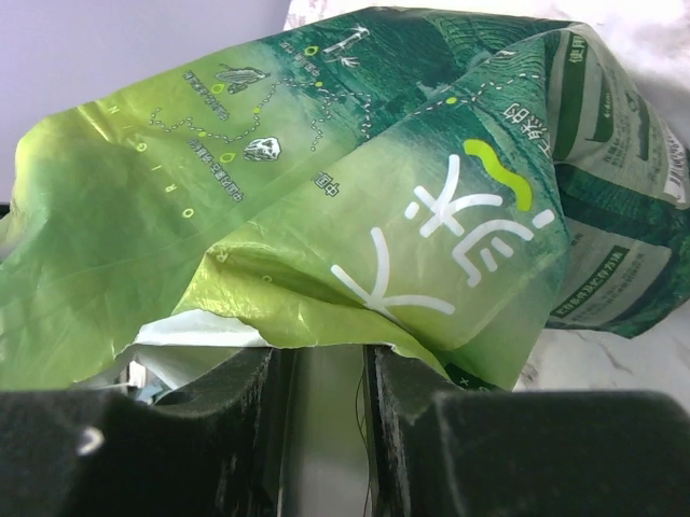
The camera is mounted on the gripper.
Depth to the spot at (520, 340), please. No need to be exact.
122 mm
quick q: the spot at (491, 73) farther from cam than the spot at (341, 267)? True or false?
true
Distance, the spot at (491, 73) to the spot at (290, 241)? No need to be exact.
85 mm
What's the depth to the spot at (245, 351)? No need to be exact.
103 mm
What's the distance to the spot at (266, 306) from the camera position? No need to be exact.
109 mm
